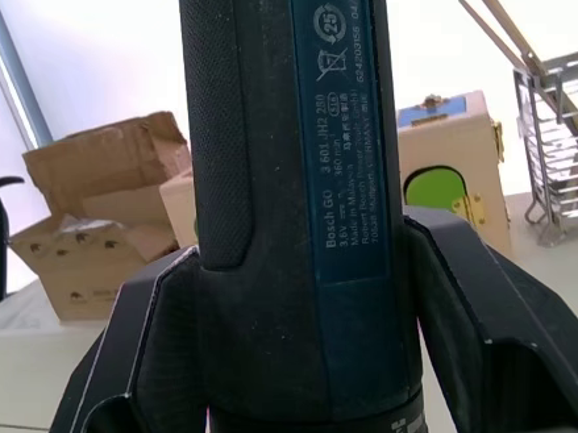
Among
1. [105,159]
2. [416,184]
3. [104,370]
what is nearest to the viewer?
[104,370]

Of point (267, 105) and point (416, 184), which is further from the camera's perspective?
point (416, 184)

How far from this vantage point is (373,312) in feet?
0.259

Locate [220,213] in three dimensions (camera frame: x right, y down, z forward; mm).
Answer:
(-11, 0, 80)

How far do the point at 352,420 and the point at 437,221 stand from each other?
0.033m

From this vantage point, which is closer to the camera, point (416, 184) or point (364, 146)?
point (364, 146)

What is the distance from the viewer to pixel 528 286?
6.9 centimetres

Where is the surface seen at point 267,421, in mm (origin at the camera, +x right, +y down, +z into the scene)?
(-3, 32, 81)

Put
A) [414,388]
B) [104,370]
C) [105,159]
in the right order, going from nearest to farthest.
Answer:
[104,370] < [414,388] < [105,159]

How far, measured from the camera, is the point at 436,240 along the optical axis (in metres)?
0.077

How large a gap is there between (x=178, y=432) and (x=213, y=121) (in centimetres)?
4.6

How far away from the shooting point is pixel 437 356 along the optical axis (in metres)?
0.076

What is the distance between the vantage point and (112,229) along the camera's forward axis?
51.0 centimetres

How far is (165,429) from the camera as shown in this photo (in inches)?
2.63

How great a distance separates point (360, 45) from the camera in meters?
0.077

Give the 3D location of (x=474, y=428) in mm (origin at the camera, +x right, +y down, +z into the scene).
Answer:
(23, 27, 66)

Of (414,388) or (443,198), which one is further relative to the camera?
(443,198)

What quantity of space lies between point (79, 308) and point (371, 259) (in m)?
0.522

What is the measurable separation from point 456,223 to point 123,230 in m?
0.482

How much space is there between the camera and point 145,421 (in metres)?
0.063

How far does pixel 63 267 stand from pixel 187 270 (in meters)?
0.490

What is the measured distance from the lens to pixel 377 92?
0.259ft

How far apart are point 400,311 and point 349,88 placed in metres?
0.035
